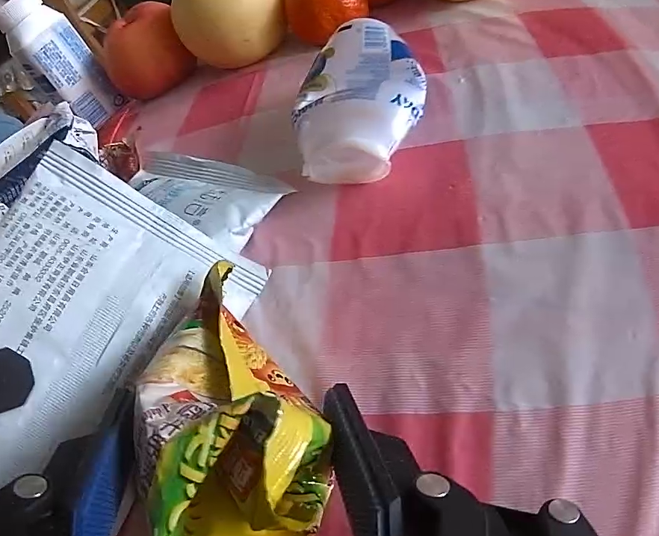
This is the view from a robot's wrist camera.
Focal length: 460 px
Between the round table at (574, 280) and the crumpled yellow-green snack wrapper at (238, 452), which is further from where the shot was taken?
The round table.
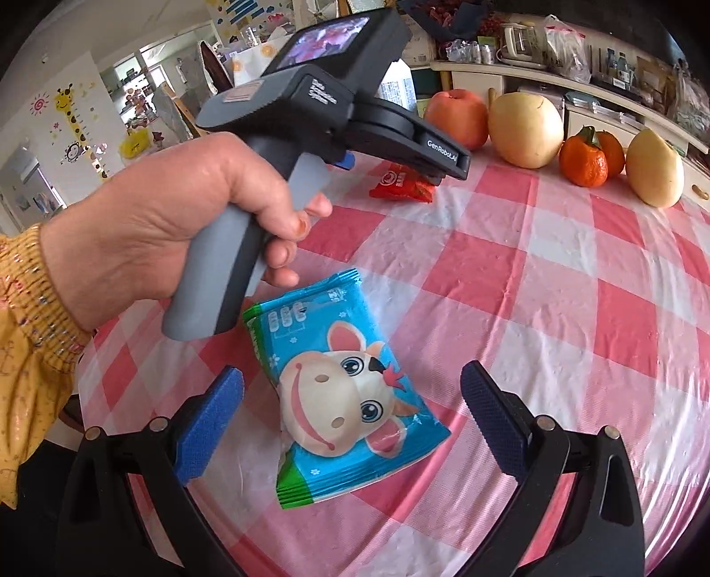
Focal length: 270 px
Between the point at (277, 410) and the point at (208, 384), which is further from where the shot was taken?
The point at (208, 384).
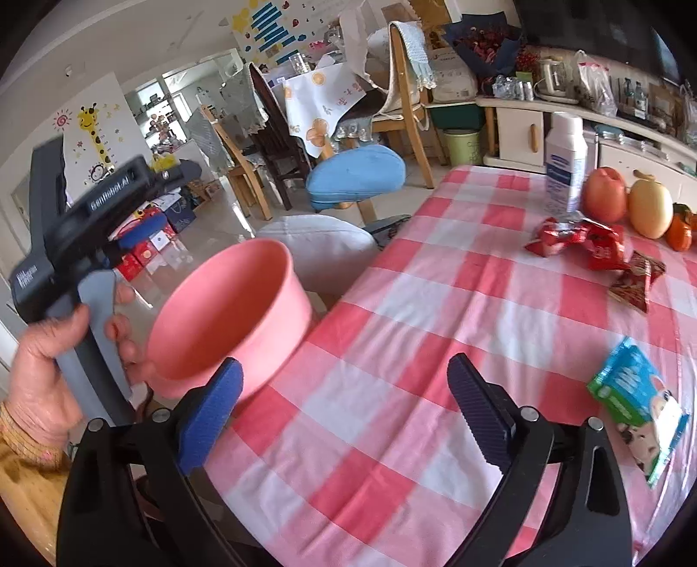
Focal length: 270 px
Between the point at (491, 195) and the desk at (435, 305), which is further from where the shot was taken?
The point at (491, 195).
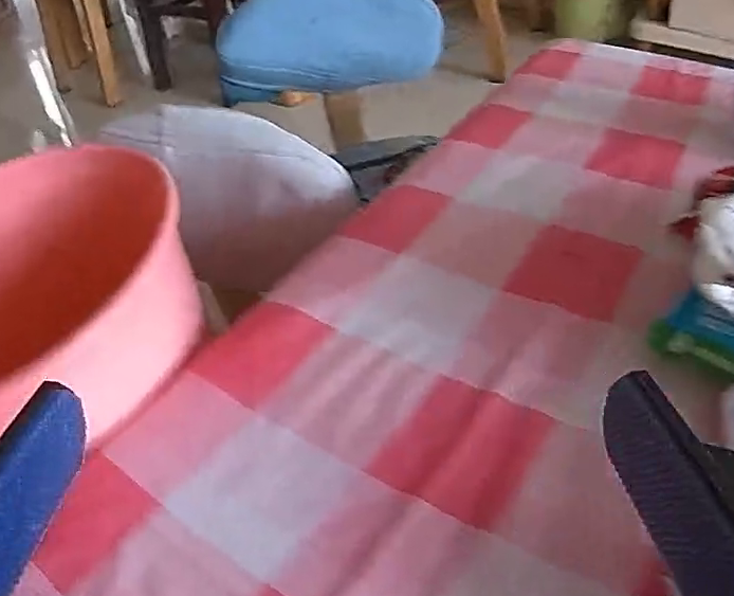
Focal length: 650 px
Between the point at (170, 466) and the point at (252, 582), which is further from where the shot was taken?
The point at (170, 466).
